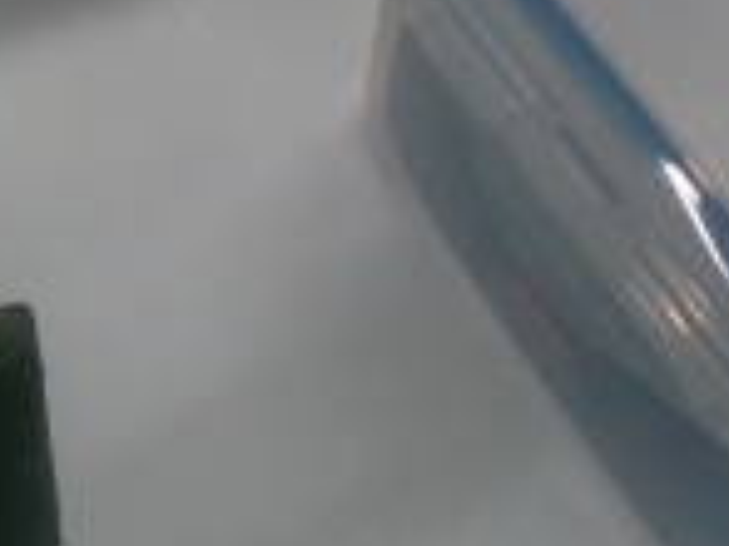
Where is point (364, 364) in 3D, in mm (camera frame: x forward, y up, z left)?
(177, -15, 0)

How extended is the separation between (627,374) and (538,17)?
79 millimetres

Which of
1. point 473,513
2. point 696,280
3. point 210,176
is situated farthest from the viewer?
point 210,176

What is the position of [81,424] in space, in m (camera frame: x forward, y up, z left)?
(0.167, -0.023, 0.043)

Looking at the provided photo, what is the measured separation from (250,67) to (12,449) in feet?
0.407

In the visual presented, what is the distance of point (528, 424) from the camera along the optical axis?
6.93 inches

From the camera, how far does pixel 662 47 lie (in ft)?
0.409

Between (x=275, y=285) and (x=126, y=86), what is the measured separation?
46 mm

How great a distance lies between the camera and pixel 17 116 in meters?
0.189

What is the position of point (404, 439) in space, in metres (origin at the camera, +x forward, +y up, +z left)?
(0.172, -0.027, -0.007)

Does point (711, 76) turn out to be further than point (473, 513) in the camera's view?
No

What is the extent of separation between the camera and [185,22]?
20.2cm

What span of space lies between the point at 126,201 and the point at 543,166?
83mm

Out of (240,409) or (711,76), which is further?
(240,409)

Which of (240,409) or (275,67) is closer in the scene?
(240,409)

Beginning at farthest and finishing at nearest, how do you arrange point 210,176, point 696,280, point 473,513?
1. point 210,176
2. point 473,513
3. point 696,280

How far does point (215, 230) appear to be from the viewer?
0.604 feet

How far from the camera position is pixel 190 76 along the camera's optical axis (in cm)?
19.7

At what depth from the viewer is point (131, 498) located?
0.163 metres

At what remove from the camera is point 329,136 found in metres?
0.195

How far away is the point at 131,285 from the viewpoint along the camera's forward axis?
0.584ft

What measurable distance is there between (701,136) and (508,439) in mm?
71

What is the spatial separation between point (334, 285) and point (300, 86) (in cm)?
4.0
